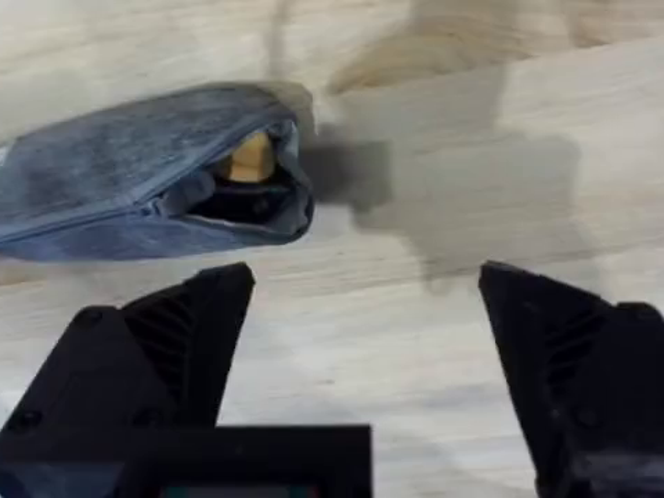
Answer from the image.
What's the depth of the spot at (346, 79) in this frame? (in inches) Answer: Around 12.3 in.
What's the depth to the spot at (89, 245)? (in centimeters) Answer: I'd say 30.1 cm.
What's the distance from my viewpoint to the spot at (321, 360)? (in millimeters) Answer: Approximately 394 mm.
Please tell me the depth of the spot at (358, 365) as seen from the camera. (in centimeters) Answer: That's 39.2 cm.
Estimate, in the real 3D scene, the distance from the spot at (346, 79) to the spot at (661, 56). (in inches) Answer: Approximately 7.4 in.
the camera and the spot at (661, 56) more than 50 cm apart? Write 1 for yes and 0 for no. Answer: 0
